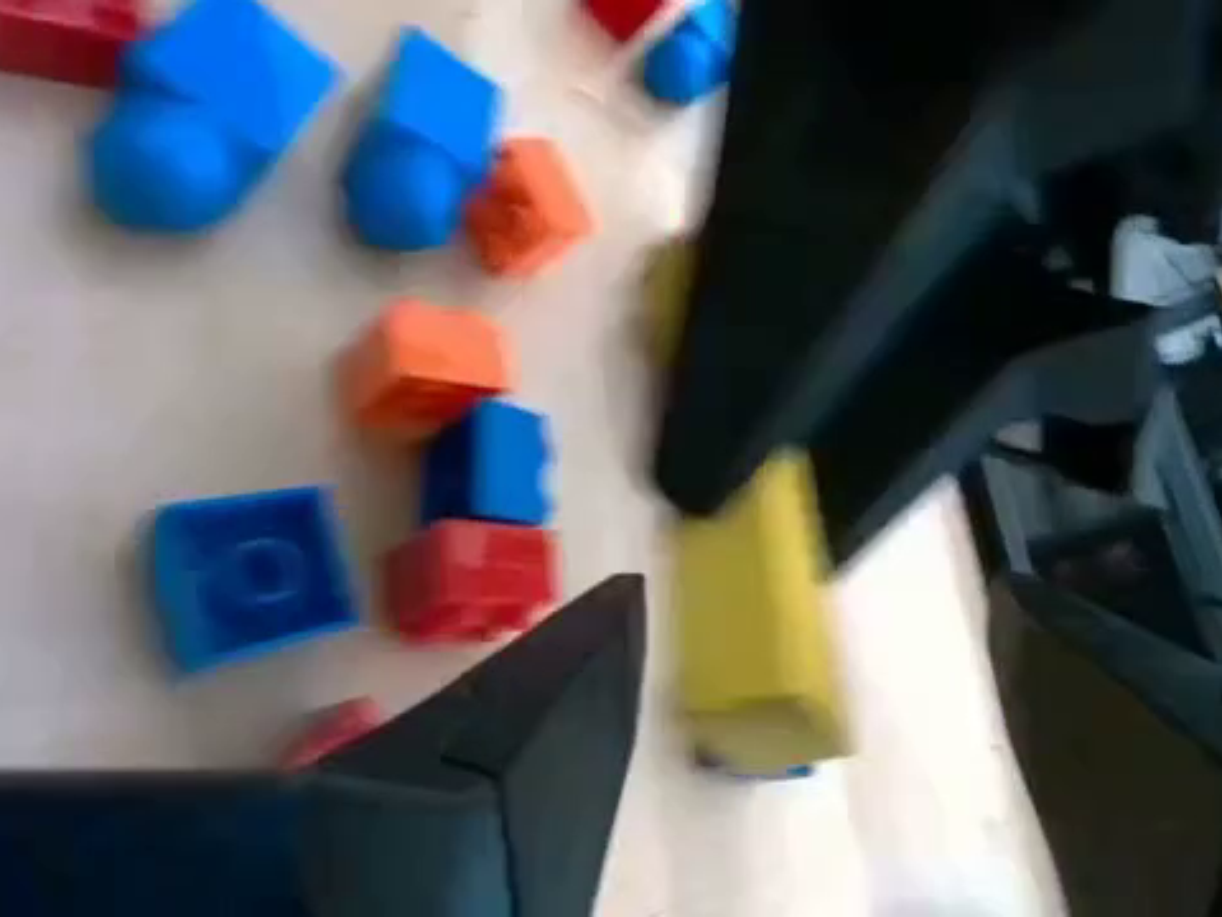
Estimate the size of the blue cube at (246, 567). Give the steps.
Actual size ≈ 3.2 cm
Endpoints: (229, 497), (267, 651)
Size in pixels = √((267 - 229)² + (651 - 497)²) = 159 px
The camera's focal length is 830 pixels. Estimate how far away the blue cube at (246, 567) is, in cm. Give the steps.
Distance = focal length × actual size / size in pixels = 830 × 3.2 / 159 = 16.7 cm
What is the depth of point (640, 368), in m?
0.307
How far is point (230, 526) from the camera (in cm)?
16.6
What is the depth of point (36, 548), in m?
0.157
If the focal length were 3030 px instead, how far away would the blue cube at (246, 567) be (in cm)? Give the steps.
Distance = focal length × actual size / size in pixels = 3030 × 3.2 / 159 = 61.0 cm
